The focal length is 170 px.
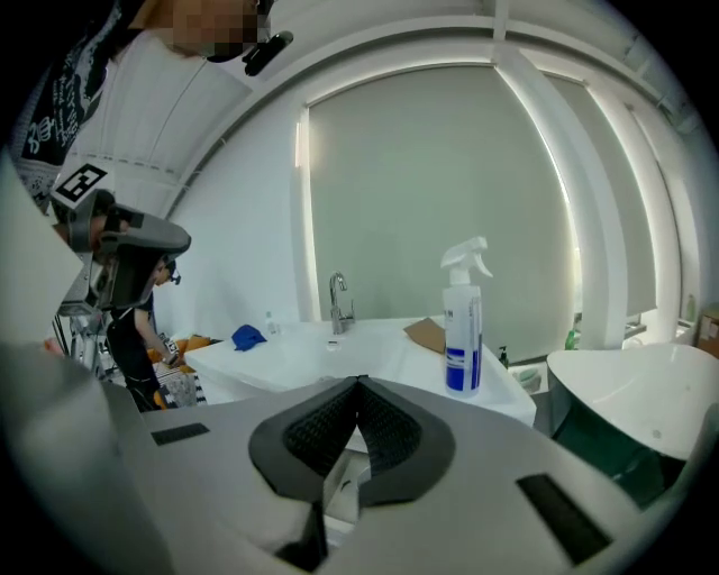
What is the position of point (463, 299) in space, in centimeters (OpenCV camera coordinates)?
(15.3, 0.8, 22.6)

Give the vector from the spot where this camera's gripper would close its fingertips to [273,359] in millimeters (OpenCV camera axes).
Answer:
(-285, 170, 401)

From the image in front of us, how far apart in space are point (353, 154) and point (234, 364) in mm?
1249

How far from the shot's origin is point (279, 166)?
0.899 metres

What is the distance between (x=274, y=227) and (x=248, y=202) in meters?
0.416

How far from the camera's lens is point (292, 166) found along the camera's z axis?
86.5 centimetres

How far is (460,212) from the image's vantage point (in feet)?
2.367

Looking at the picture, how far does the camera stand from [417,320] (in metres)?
0.635

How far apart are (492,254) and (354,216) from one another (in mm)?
758

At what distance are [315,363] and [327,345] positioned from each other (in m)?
0.177

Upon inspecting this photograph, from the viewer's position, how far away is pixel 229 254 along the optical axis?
1115 millimetres

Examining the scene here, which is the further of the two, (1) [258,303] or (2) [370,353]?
(1) [258,303]

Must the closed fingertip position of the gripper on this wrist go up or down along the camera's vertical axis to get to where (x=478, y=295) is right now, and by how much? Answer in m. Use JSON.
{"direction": "up", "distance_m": 0.050}

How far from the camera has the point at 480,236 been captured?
0.700 metres

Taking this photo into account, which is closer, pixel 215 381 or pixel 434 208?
pixel 215 381

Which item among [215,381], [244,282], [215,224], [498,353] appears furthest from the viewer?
[215,224]

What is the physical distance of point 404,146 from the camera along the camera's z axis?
772 mm

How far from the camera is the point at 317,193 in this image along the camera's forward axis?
3.247 feet

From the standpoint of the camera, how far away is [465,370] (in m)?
0.223

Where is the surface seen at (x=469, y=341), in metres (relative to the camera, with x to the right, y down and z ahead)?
(0.163, 0.072, 0.222)

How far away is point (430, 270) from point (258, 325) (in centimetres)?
108.9

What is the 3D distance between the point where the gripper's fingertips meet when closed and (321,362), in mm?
410

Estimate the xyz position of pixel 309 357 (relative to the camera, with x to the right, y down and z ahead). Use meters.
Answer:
(-0.165, 0.208, 0.515)

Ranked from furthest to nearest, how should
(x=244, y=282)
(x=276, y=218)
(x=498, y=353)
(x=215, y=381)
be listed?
(x=244, y=282)
(x=276, y=218)
(x=498, y=353)
(x=215, y=381)

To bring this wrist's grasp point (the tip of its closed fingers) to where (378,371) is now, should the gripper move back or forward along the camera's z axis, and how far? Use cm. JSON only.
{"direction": "forward", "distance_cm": 27.4}

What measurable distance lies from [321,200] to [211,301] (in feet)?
4.459

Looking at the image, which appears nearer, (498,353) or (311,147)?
(498,353)
